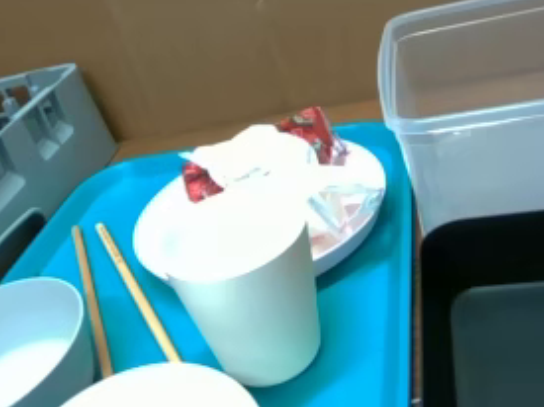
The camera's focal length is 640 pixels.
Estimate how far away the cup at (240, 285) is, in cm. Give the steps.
True size ~ 6.8 cm
Edges: (178, 294), (313, 276)
Apparent size = sqrt((313 - 178)**2 + (294 - 276)**2) = 136 px
Distance = focal length * true size / apparent size = 640 * 6.8 / 136 = 32.0 cm
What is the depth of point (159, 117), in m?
0.69
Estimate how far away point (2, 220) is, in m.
0.51
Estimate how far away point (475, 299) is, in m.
0.35
